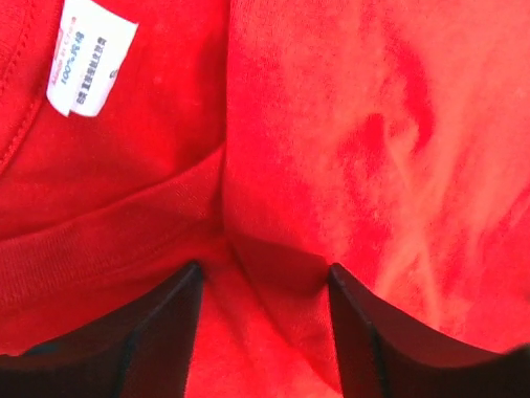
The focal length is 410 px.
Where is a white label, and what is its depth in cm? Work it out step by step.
Pixel: (91, 49)
Endpoints: (80, 115), (101, 7)
Size in the image = √((101 - 80)² + (115 - 7)²) = 110 px
Physical size ≈ 2.6 cm
Distance from the camera = focal length × physical size / size in the image = 410 × 2.6 / 110 = 9.7 cm
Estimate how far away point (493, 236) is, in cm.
21.2
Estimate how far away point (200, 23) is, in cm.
12.0
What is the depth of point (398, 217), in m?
0.17
